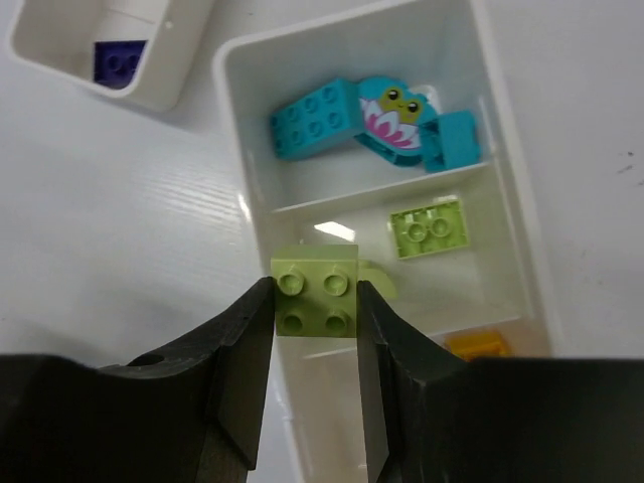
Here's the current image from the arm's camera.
The real-world distance between the light green lego at x=315, y=287 and the surface at x=504, y=343 is approximately 17 cm.
Between the surface at x=269, y=63 and the light green lego at x=315, y=287, the one that lies farther from the camera is the surface at x=269, y=63.
Out of the surface at x=578, y=155 and the surface at x=65, y=380, the one further from the camera is the surface at x=578, y=155.
Measured from the camera, the surface at x=92, y=319 is 31 cm away.
The actual distance between the surface at x=166, y=31 and the surface at x=65, y=380 is close to 28 cm.
The surface at x=274, y=84 is at a depth of 24 cm.
From where the picture was taken, the surface at x=504, y=343 is about 25 cm away.
The surface at x=166, y=31 sits 25 cm from the camera.
